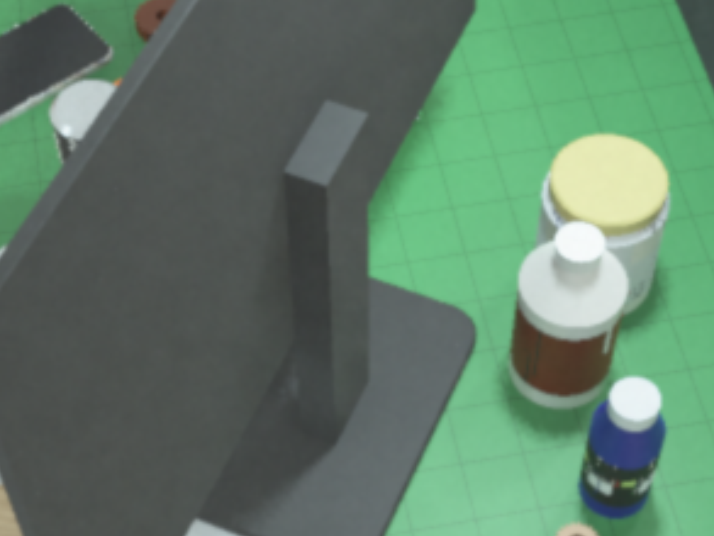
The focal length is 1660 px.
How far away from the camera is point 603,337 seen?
106.0cm

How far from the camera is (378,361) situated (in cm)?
113.1

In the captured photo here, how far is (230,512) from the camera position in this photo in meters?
1.062

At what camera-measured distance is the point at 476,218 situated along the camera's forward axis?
47.91 inches

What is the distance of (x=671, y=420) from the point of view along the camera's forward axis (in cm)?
111.3

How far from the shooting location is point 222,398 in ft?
3.000

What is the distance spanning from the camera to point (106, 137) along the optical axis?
65.8 centimetres
